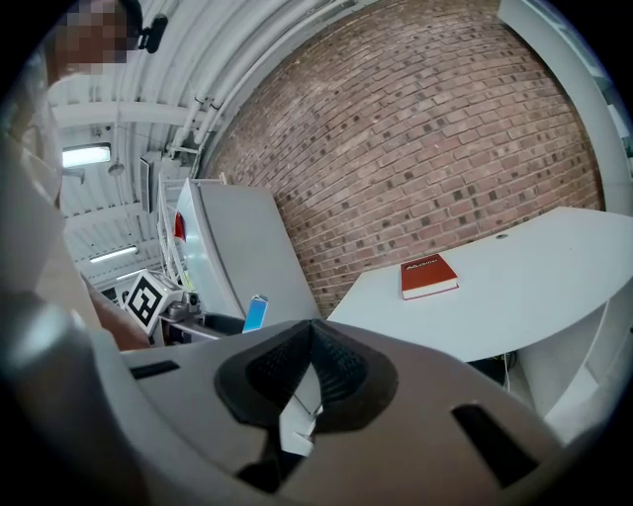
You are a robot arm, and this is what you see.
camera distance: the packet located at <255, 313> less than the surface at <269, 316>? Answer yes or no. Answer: yes
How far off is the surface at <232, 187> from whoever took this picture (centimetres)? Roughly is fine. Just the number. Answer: 75
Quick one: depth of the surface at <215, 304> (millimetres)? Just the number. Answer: 652
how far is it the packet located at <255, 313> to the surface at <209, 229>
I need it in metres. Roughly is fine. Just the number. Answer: 0.60
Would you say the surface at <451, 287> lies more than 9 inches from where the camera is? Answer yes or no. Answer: yes
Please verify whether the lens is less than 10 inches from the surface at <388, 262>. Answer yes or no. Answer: no
